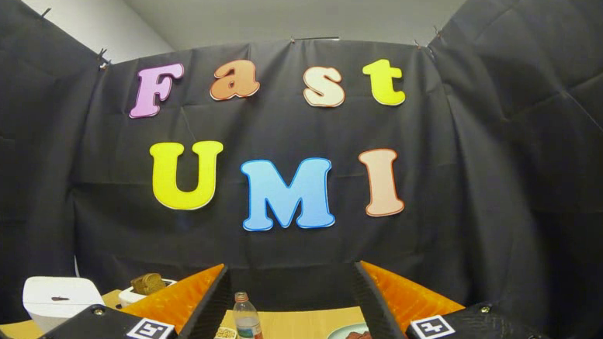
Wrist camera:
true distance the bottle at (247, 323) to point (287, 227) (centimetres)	47
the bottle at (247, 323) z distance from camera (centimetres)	47
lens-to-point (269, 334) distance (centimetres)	58
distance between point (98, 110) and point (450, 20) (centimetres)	192
